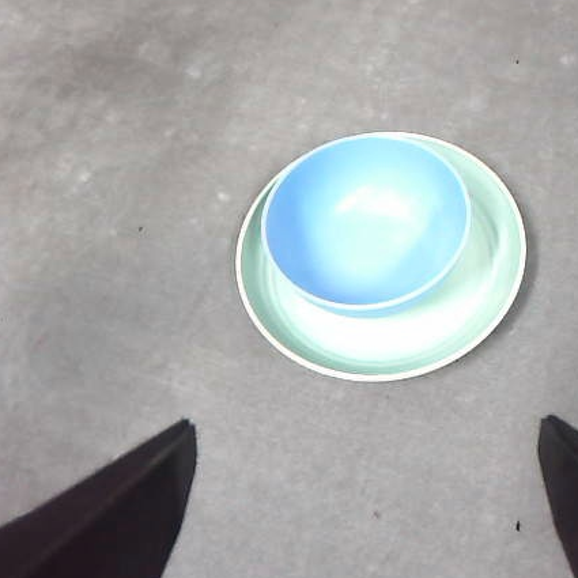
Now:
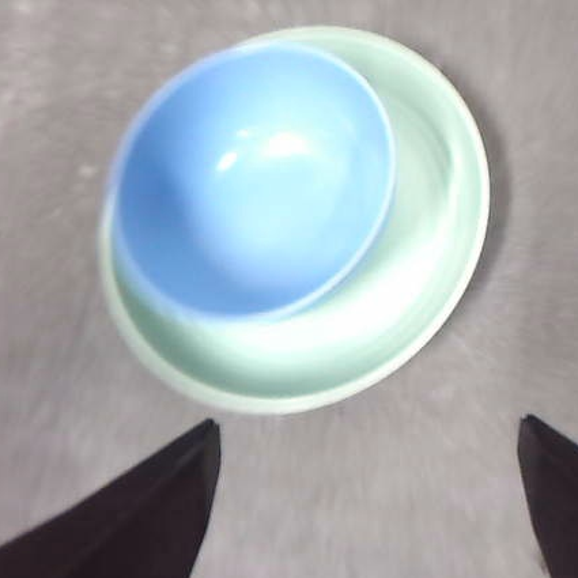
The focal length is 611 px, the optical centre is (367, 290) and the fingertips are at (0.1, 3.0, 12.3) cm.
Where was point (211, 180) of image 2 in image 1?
[329, 216]
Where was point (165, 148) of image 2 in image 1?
[304, 189]
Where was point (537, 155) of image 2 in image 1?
[558, 252]
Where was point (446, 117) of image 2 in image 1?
[501, 212]
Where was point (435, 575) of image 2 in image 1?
[439, 520]
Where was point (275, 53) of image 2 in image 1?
[396, 144]
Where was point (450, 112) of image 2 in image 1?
[505, 209]
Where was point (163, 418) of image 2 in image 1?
[250, 379]
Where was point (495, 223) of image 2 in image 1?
[522, 290]
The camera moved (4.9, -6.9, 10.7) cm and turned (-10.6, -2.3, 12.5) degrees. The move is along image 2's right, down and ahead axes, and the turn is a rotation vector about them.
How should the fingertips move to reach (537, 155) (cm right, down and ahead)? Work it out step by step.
In image 1: (558, 252)
Lens distortion: small
With the camera's turn undone = (558, 252) rotated by (10.6, 2.3, -12.5) degrees = (566, 89)
Parallax in y = 89 - 155 = -66 px
Pixels from centre = 89 - 290 = -201 px
Depth = (focal length * move down - pixels from centre * move ahead) / parallax = (611 * (-6.9) - (-201) * 10.7) / (-66) = (-4215.9 - (-2150.7)) / (-66) = -2065.2 / (-66) = 31.3 cm
Right of the camera = (x - centre x) * depth / focal length = (537 - 367) * 31.3 / 611 = 8.7 cm
Down from the camera = (y - centre y) * depth / focal length = (155 - 290) * 31.3 / 611 = -6.9 cm
From the fingertips = (right, down, depth) - fingertips = (8.7, -6.9, 31.3) - (0.1, 3.0, 12.3) = (8.6, -9.9, 19.0) cm
Would the fingertips close on that exact spot? no
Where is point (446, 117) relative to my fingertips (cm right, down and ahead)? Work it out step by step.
In image 1: (501, 212)
Lens distortion: small
With the camera's turn undone = (501, 212) rotated by (10.6, 2.3, -12.5) degrees = (500, 60)
Parallax in y = 60 - 117 = -57 px
Pixels from centre = 60 - 290 = -230 px
Depth = (focal length * move down - pixels from centre * move ahead) / parallax = (611 * (-6.9) - (-230) * 10.7) / (-57) = (-4215.9 - (-2461)) / (-57) = -1754.9 / (-57) = 30.8 cm
Right of the camera = (x - centre x) * depth / focal length = (446 - 367) * 30.8 / 611 = 4.0 cm
Down from the camera = (y - centre y) * depth / focal length = (117 - 290) * 30.8 / 611 = -8.7 cm
From the fingertips = (right, down, depth) - fingertips = (4.0, -8.7, 30.8) - (0.1, 3.0, 12.3) = (3.9, -11.7, 18.5) cm
Would the fingertips close on that exact spot? no
